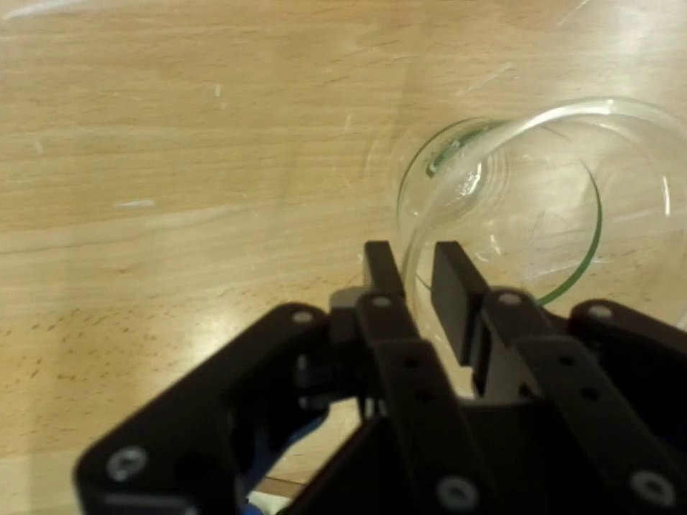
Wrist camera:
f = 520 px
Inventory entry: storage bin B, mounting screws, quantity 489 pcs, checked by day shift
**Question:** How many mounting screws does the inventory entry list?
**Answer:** The entry lists 489 pcs of mounting screws.

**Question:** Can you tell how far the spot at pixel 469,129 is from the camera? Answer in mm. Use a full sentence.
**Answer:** Measured from the camera, the spot at pixel 469,129 is 234 millimeters away.

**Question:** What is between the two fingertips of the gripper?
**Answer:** The rim of a clear, cup-like container is between the fingertips.

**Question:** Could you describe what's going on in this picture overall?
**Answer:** A black mechanical gripper reaches in from the bottom of the view, with its two fingers on either side of the rim of a clear, cup-like container. The container has some green markings and stands on a light wood-grain surface. The surface has a few scuffs and shiny reflections.

